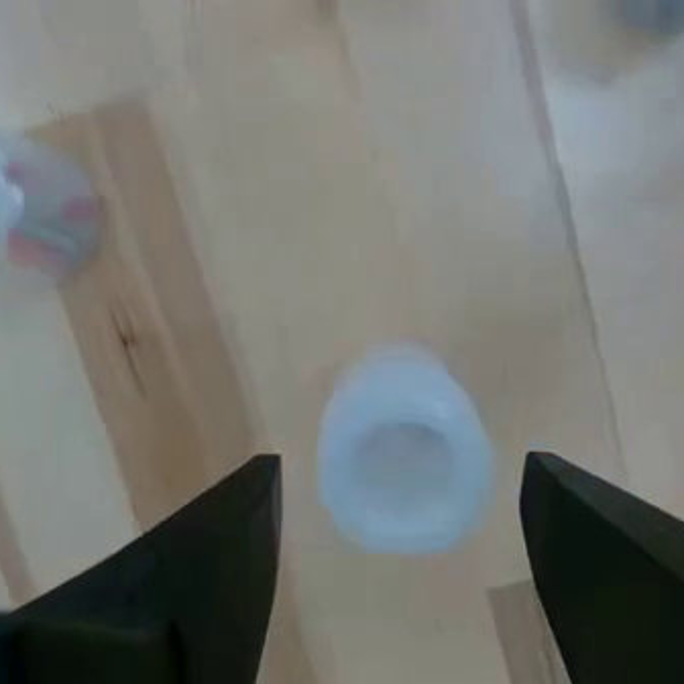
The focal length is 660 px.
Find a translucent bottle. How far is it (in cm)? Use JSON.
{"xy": [393, 452], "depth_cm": 11.8}
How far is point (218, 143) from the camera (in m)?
0.166
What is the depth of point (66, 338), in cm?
17.7
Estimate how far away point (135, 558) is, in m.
0.068
